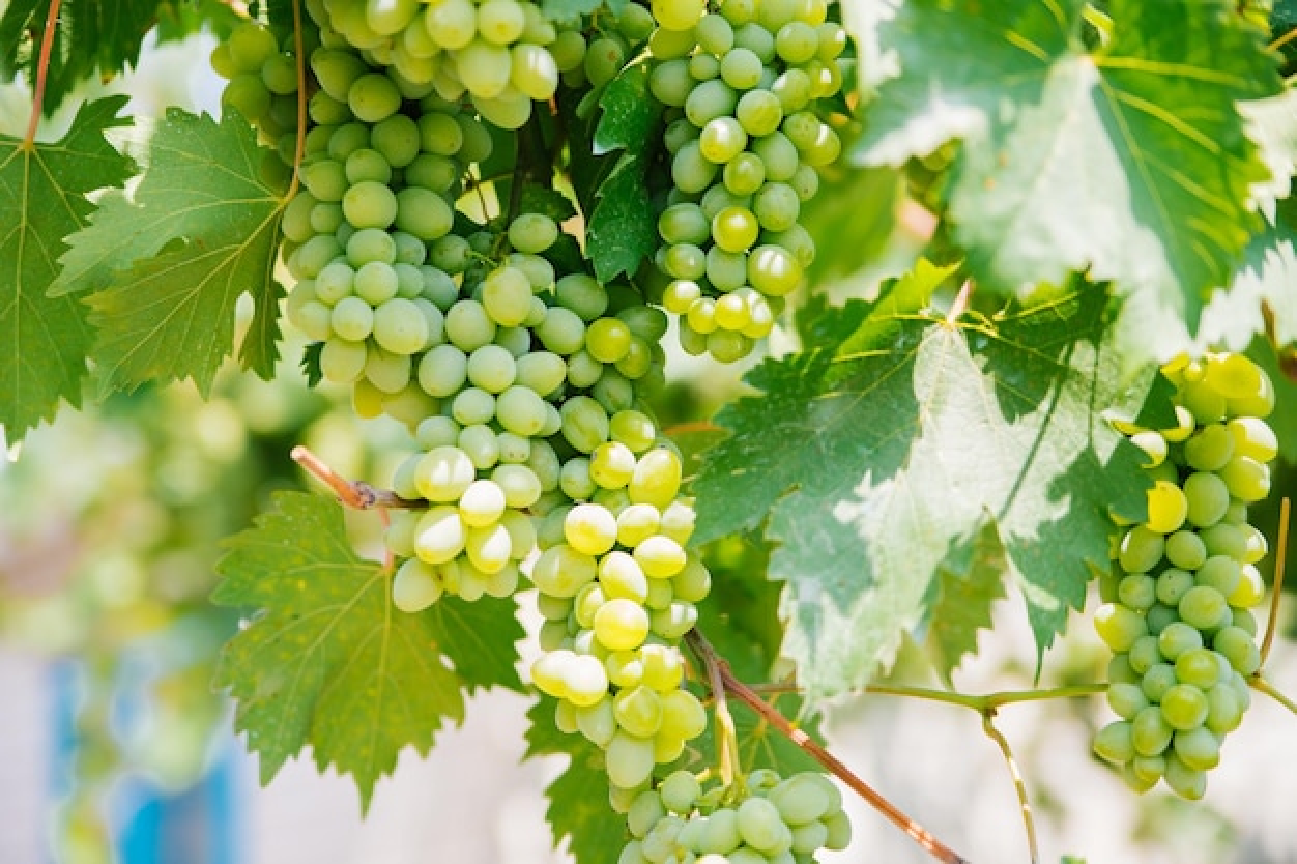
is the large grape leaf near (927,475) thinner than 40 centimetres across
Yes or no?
yes
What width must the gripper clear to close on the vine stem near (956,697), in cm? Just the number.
0.3
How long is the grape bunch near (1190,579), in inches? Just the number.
6.3
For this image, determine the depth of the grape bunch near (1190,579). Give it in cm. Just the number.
76.3
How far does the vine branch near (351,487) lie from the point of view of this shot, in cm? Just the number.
68.8
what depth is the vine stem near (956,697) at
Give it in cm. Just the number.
81.9
